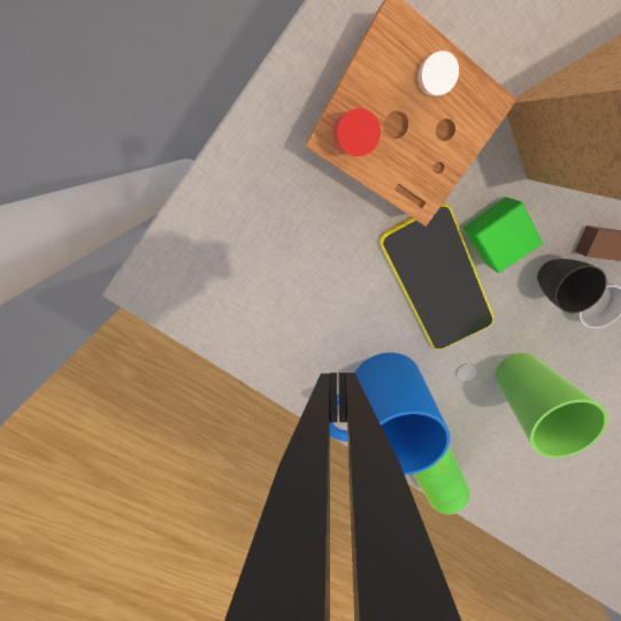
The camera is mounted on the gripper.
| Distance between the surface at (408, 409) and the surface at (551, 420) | 7.0 in |
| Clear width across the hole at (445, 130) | 0.6 in |
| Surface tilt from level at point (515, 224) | 0 degrees |
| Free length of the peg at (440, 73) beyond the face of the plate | 0.3 in |
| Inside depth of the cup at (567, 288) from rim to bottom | 1.5 in |
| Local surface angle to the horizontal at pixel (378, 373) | 90 degrees |
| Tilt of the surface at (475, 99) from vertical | 90 degrees |
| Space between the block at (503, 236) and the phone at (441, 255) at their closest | 0.2 in |
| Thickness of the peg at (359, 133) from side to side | 1.0 in |
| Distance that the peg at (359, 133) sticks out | 1.4 in |
